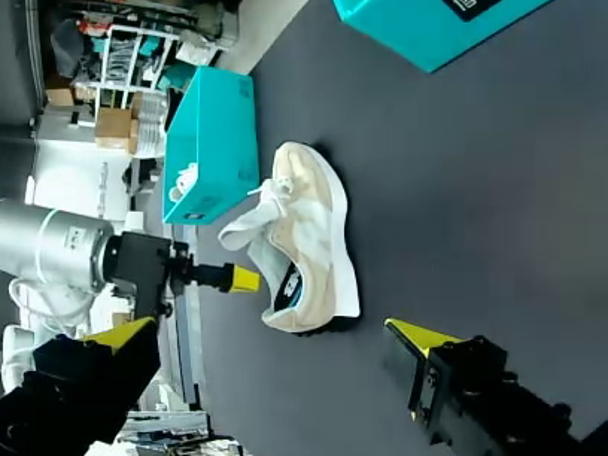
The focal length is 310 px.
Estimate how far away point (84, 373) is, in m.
0.061
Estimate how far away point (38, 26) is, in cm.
282.6
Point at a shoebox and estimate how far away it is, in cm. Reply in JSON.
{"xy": [212, 133], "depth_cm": 63.6}
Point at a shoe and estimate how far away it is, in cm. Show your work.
Location: (291, 234)
Opposite edges: (223, 246), (343, 232)
Span in the image = √((343 - 223)² + (246 - 232)²) = 121 px
Real span ≈ 16.0 cm
Depth = focal length · real span / span in the image = 310 · 16.0 / 121 = 41.0 cm
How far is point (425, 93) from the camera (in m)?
0.318
